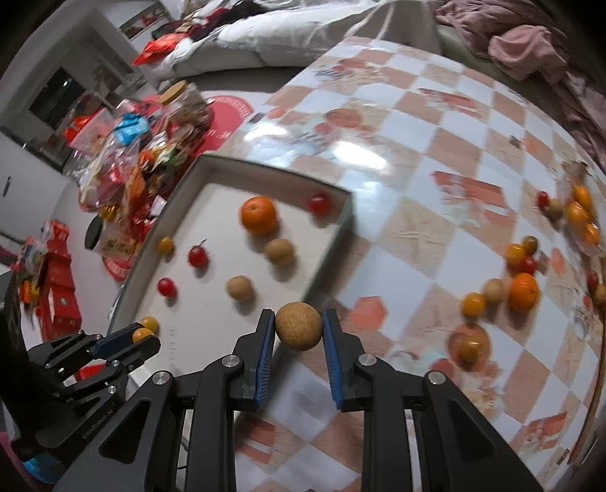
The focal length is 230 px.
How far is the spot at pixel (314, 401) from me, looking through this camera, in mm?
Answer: approximately 180 millimetres
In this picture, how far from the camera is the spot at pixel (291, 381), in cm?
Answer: approximately 19.2 centimetres
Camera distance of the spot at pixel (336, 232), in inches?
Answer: approximately 7.3 inches
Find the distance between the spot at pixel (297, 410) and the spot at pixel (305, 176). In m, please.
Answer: approximately 0.220 metres
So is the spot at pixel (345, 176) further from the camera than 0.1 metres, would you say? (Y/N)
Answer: Y
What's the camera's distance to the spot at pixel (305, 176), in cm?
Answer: approximately 21.0 centimetres
